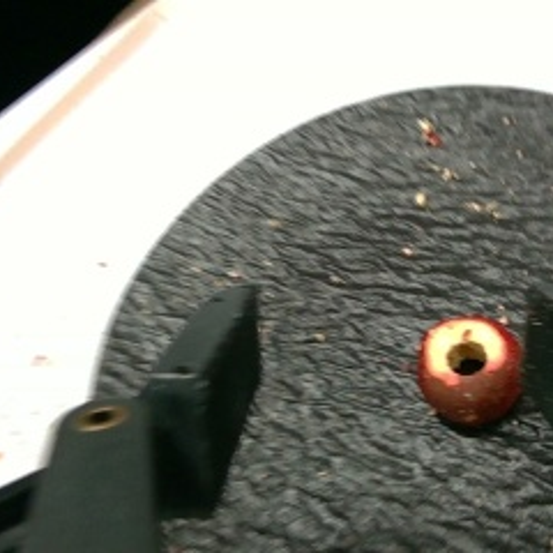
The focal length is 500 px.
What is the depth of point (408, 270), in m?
0.18
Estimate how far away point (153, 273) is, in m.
0.20
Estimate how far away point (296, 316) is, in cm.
18.2
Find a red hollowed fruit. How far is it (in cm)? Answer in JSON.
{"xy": [468, 369], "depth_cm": 13.5}
